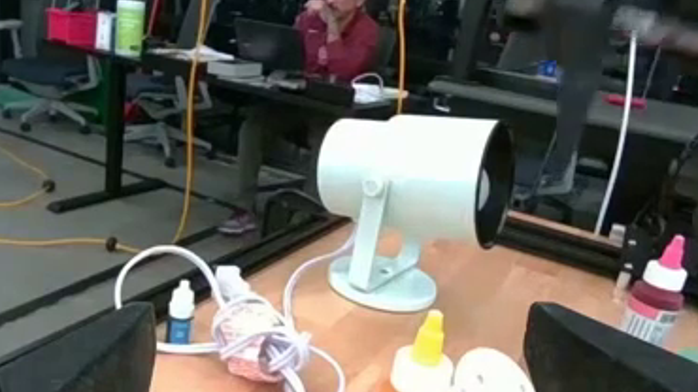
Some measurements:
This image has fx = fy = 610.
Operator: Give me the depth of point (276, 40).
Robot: 251.7 cm
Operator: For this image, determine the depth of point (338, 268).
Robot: 58.7 cm
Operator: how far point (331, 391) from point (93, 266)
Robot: 221.6 cm
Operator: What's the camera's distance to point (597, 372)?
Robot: 8.9 cm
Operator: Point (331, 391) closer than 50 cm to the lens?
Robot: Yes
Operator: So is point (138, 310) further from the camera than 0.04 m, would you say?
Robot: Yes
